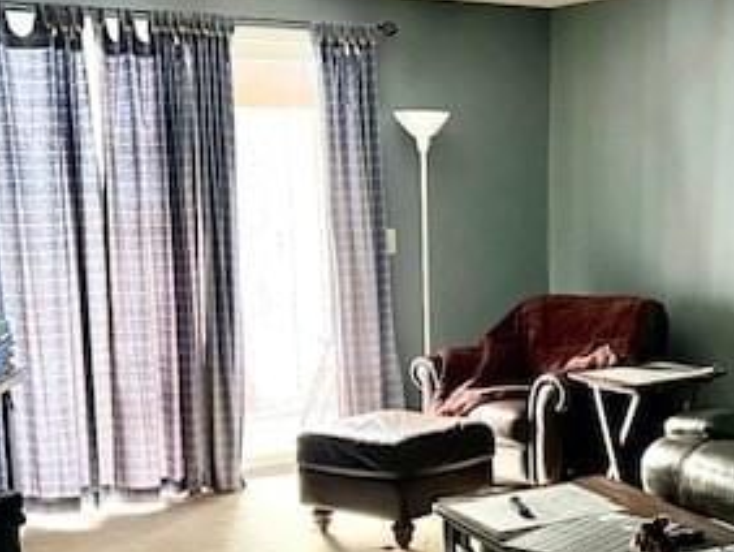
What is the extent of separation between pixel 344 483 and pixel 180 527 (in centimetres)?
83

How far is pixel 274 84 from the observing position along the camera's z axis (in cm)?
624

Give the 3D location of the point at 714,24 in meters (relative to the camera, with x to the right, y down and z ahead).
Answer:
(1.63, -1.18, 5.47)

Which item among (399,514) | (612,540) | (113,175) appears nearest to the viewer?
(612,540)

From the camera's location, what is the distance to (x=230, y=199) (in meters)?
5.60

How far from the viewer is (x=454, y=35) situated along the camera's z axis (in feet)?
20.5

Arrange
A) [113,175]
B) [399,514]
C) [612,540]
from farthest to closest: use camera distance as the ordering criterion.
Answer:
1. [113,175]
2. [399,514]
3. [612,540]

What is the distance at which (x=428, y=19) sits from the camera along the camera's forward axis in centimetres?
618

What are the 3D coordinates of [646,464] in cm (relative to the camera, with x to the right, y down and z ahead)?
(109, 73, 446)

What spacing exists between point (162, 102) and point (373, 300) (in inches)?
53.7

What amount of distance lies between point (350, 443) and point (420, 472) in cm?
31

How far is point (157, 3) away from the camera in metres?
5.59

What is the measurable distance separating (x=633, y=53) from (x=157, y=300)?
263cm

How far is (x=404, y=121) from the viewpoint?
5811mm

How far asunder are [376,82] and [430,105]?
0.36 metres

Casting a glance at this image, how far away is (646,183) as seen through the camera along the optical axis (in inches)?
233

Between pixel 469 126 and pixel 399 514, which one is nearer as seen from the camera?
pixel 399 514

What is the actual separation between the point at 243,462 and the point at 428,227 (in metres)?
1.54

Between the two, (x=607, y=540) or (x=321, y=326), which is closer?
(x=607, y=540)

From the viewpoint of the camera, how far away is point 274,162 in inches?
245

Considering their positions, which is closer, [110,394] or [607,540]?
[607,540]

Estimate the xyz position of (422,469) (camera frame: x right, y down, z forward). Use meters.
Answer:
(0.22, 0.77, 4.64)

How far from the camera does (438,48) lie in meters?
6.22
